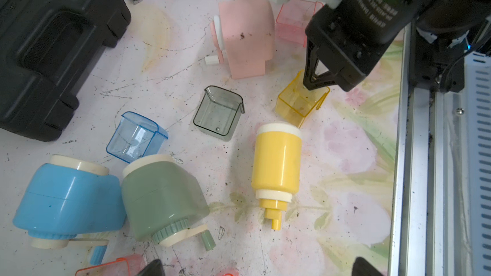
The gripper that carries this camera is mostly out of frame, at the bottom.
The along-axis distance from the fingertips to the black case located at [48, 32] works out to 237 millimeters.
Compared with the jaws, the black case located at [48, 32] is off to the left.
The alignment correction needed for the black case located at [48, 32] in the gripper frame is 279 millimeters to the left and 116 millimeters up.
